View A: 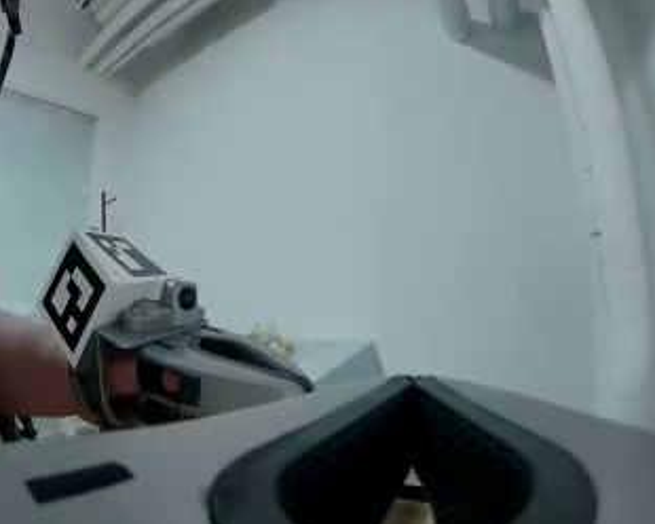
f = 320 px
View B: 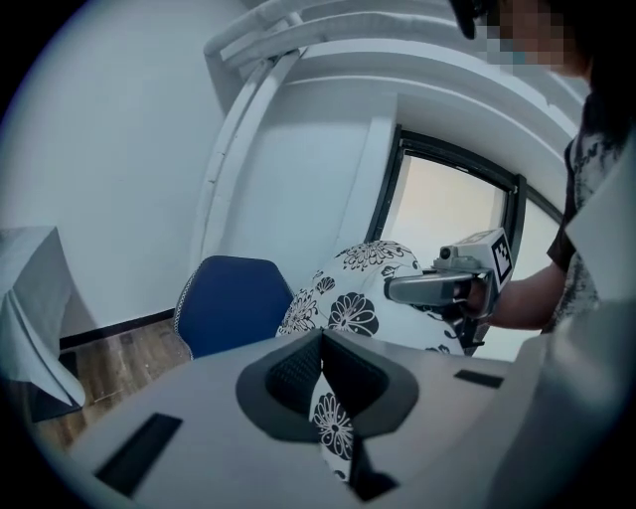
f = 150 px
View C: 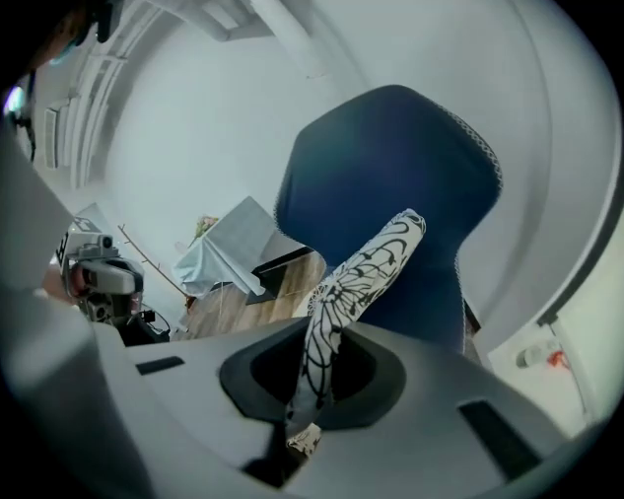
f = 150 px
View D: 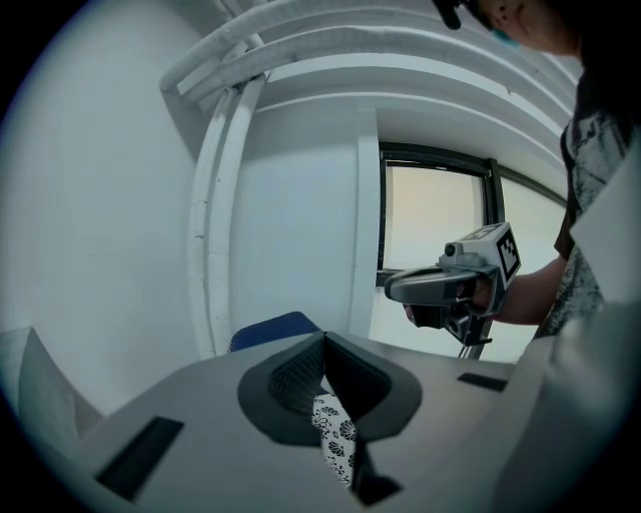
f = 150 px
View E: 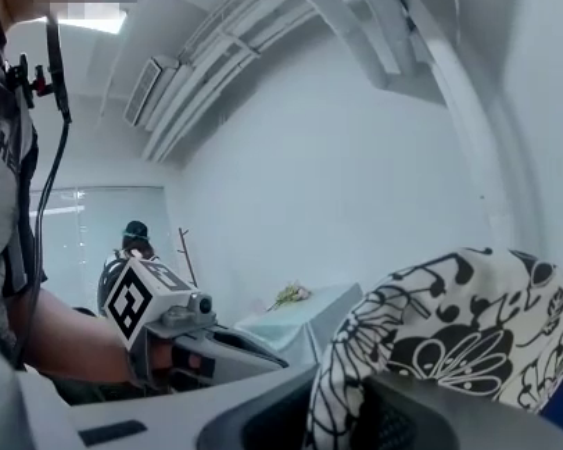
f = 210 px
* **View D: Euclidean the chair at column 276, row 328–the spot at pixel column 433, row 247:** 99.7 centimeters
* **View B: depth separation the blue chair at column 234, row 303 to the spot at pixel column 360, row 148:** 12.1 centimeters
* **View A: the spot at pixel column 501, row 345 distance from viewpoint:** 107.3 centimeters
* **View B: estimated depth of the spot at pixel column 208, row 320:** 40.6 centimeters
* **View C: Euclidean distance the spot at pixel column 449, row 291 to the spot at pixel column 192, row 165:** 176.8 centimeters
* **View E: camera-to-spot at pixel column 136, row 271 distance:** 21.4 centimeters
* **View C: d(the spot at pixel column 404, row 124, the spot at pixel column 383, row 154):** 6.1 centimeters
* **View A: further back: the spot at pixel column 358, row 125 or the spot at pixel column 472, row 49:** the spot at pixel column 358, row 125
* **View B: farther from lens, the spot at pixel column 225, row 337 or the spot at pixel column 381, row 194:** the spot at pixel column 381, row 194
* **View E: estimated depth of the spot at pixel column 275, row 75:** 177.2 centimeters
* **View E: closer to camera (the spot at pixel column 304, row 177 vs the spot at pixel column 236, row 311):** the spot at pixel column 304, row 177
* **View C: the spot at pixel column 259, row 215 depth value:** 118.5 centimeters
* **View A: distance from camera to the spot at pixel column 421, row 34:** 115.8 centimeters
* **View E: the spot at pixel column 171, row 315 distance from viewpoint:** 20.0 centimeters
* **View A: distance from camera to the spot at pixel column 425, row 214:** 120.2 centimeters
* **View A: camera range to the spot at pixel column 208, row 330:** 26.6 centimeters
